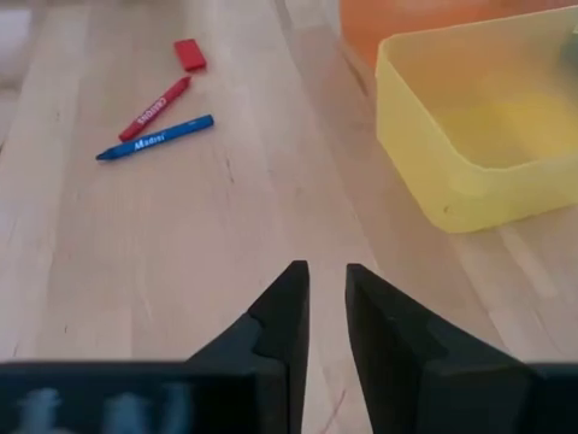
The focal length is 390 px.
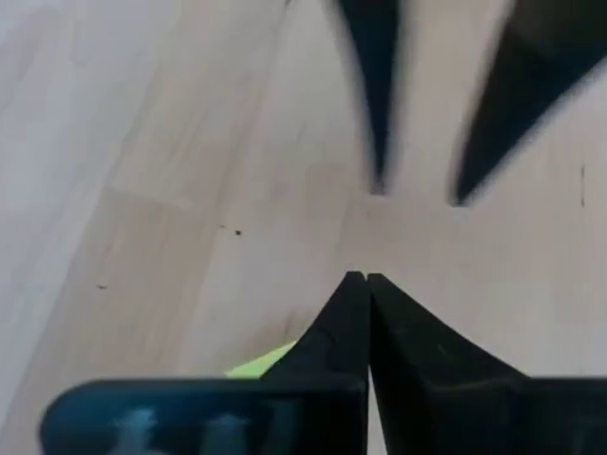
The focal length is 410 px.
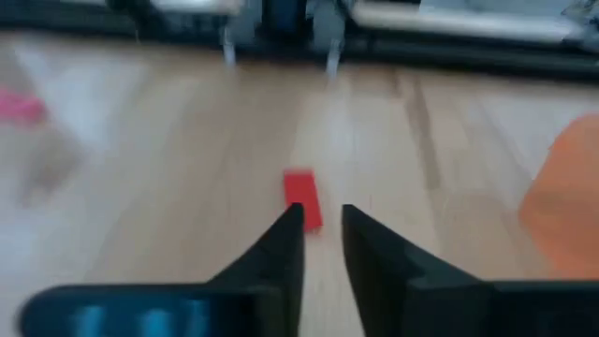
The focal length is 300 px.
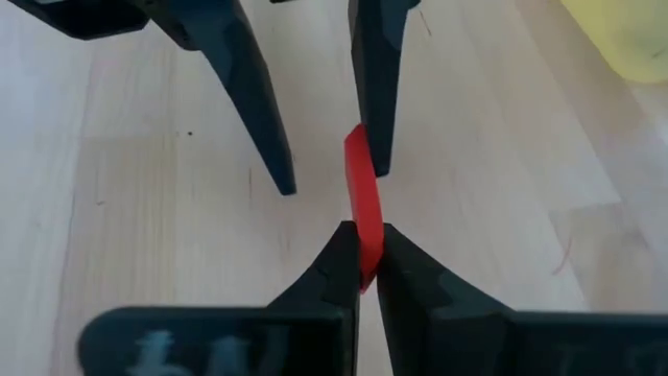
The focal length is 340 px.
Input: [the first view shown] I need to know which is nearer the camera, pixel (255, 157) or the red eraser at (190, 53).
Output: pixel (255, 157)
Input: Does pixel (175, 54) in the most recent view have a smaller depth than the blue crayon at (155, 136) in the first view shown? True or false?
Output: true
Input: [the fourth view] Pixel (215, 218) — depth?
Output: 16.0 cm
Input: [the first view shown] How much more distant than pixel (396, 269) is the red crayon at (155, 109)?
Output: 8.5 cm
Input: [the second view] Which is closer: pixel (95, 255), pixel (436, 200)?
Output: pixel (95, 255)
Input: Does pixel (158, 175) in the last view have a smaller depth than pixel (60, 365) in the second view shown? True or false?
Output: false
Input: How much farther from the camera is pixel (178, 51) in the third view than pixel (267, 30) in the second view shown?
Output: 15.5 cm
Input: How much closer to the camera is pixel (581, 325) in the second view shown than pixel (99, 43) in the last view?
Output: 2.8 cm
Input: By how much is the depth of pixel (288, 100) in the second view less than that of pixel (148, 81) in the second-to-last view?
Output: 11.5 cm
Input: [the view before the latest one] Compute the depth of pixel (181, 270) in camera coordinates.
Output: 16.1 cm
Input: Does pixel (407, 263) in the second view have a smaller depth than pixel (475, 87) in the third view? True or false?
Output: true
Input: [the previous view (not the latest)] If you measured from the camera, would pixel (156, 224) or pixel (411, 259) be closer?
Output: pixel (411, 259)
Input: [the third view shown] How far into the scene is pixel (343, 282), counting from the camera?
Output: 15.9 cm
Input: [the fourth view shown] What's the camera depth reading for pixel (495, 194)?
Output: 18.0 cm
